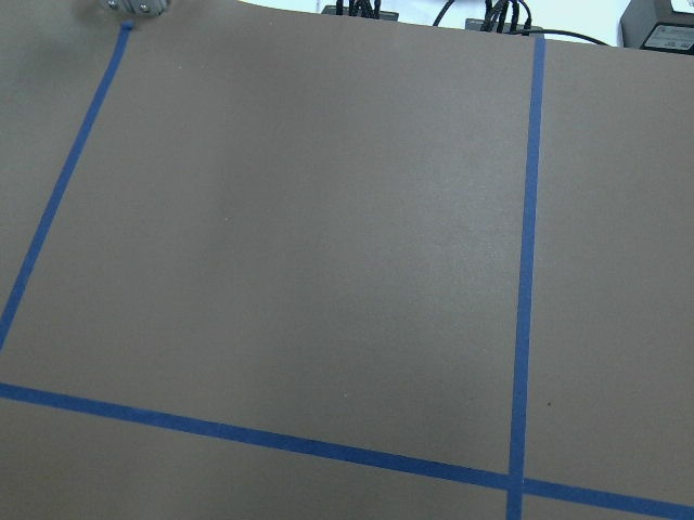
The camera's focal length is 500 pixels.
Relative to the camera, the spot at pixel (551, 320) sits at a depth of 38 centimeters.
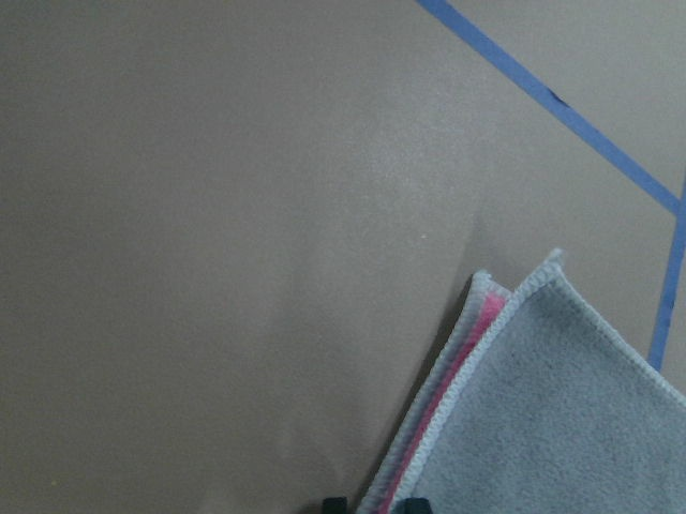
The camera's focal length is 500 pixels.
Relative to the camera, the spot at pixel (270, 414) sits at a depth of 15 centimeters.
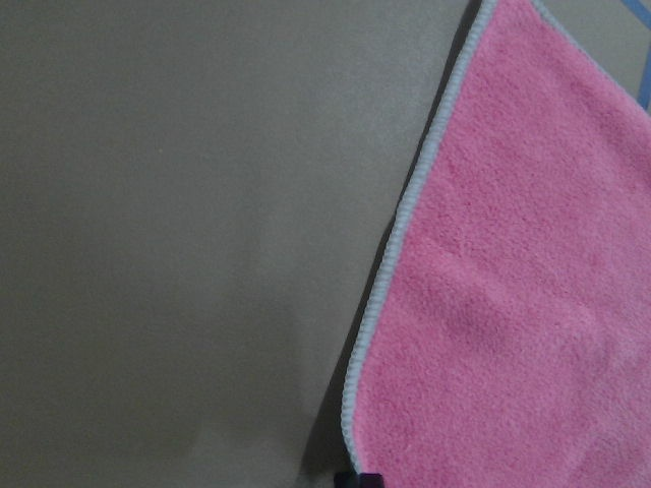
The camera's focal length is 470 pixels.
Relative to the camera, the spot at pixel (30, 410) sits at a depth of 13 centimeters.
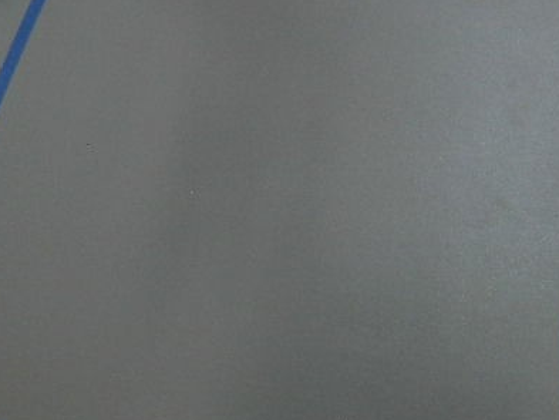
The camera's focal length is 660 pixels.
Relative to the camera, the spot at pixel (454, 83) sits at a depth of 44 centimeters.
